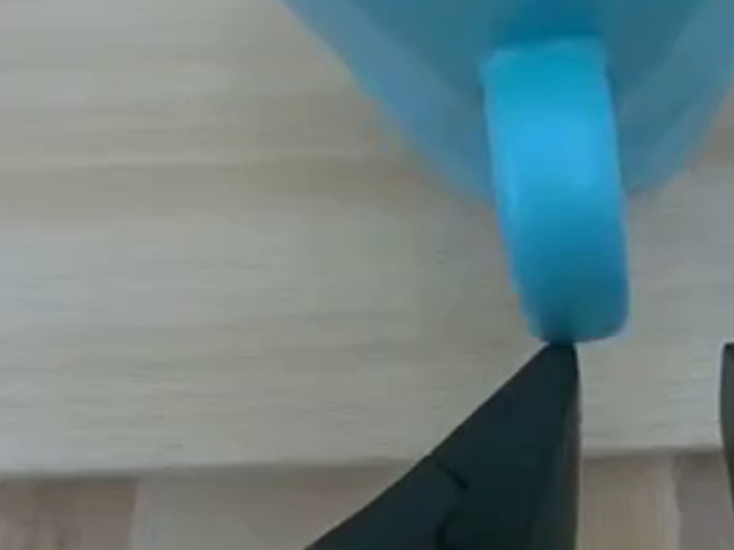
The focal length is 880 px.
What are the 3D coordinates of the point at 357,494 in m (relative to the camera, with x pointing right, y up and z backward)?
(-0.001, -0.052, -0.217)

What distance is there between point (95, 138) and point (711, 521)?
0.537 feet

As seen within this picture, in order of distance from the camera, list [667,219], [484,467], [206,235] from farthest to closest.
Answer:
[206,235], [667,219], [484,467]

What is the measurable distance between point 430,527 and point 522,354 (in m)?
0.114

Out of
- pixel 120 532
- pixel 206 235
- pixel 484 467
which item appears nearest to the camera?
pixel 484 467

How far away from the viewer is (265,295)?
191 mm

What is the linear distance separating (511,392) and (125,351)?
0.398 feet

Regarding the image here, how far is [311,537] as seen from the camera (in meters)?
0.218

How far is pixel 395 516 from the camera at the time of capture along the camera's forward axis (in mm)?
66

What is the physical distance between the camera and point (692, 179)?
0.175 metres

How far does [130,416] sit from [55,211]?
4.9 cm

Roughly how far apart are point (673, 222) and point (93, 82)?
0.134m

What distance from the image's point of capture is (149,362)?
192mm

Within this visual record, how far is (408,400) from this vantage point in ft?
0.584

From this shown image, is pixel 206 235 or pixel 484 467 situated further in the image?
pixel 206 235

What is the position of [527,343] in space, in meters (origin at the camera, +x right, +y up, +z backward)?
(0.033, -0.014, -0.175)

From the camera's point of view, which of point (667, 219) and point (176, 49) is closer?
point (667, 219)

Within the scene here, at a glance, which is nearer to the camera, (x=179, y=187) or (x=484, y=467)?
(x=484, y=467)

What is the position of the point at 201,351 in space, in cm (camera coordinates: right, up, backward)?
(-3.2, -1.5, -19.0)

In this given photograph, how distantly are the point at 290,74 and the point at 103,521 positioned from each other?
117 mm

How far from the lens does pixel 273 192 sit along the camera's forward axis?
197 millimetres

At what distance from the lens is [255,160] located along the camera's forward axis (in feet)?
0.657

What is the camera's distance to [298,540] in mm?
218
